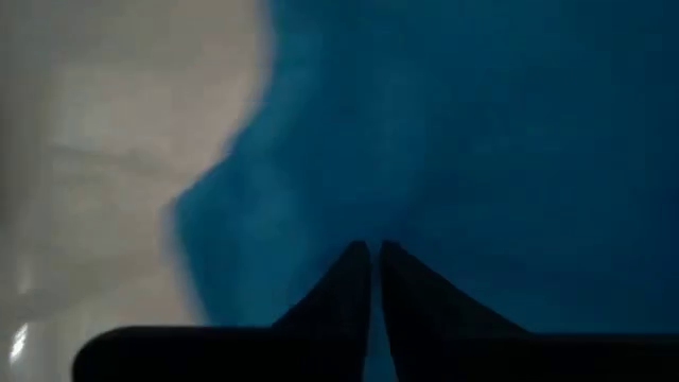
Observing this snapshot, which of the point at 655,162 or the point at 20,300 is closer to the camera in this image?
the point at 655,162

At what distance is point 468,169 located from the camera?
112mm

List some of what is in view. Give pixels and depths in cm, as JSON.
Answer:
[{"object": "blue fabric", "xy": [479, 138], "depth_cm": 10.9}]

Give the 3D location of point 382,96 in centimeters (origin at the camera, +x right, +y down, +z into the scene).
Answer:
(1.4, -3.3, 11.9)

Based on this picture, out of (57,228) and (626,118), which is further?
(57,228)

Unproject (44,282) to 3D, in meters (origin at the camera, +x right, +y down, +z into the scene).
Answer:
(-0.204, 0.062, 0.233)

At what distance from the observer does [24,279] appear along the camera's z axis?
0.798ft

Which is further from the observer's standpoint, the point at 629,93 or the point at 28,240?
the point at 28,240

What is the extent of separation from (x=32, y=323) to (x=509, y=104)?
33.7 cm

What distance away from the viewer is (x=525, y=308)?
0.366 ft

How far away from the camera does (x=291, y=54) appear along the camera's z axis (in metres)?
0.129

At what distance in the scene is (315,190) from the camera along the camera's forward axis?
0.446 ft

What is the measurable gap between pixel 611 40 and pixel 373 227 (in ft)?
0.292

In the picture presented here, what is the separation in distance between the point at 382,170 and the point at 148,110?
0.389 feet

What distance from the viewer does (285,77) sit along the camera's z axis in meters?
0.131

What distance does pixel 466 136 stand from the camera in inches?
4.35

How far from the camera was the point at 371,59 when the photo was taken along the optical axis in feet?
0.387

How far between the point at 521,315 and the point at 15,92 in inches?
11.44
